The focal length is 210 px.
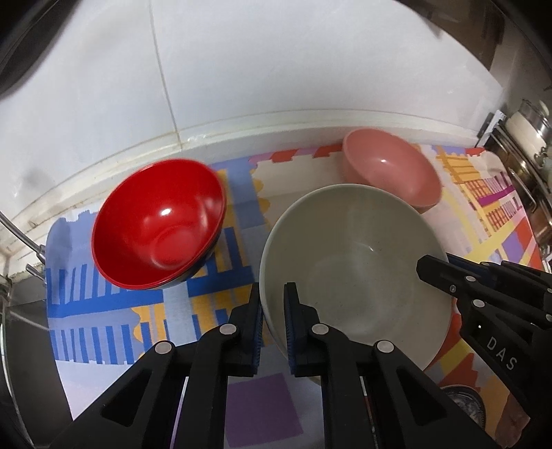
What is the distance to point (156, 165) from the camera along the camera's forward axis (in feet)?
0.523

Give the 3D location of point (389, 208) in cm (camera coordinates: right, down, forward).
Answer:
(8.2, -1.9, 13.2)

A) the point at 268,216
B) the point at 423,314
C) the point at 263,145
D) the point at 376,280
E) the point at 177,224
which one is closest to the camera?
the point at 423,314

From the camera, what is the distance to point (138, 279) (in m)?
0.128

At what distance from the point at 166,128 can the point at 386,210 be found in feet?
0.729

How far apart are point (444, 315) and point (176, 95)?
0.282 m

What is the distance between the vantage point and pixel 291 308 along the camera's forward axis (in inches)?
3.61

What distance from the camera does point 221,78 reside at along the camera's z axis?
0.159 metres

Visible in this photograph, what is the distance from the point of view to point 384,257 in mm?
147

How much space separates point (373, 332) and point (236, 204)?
0.551ft

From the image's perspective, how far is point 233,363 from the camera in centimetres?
6.4

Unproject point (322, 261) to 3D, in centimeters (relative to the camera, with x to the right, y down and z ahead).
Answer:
(3.6, 1.9, 15.2)

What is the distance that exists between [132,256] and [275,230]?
0.425 ft

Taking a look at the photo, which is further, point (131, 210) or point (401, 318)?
point (131, 210)

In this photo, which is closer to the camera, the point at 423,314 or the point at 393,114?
the point at 423,314

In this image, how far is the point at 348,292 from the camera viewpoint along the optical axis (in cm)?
14.7

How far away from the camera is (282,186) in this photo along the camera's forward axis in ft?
0.721

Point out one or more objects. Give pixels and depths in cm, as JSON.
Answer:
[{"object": "pink bowl", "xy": [390, 173], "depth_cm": 22.5}, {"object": "large grey-white bowl", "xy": [355, 252], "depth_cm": 15.4}, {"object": "white tiled wall", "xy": [242, 69], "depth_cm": 15.7}]
